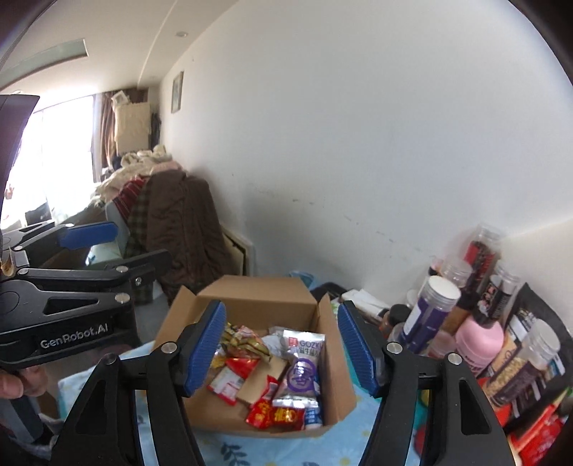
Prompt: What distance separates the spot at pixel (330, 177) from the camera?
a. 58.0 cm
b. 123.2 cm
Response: a. 58.0 cm

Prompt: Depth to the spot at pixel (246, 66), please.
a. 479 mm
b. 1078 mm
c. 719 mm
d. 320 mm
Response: c. 719 mm

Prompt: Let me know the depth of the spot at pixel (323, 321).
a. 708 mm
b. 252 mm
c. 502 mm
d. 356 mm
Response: d. 356 mm

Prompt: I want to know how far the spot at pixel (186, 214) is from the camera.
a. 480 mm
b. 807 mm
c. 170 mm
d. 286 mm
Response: b. 807 mm

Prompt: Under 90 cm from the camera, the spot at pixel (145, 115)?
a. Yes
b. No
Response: b. No

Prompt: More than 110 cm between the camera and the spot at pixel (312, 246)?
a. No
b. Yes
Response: a. No

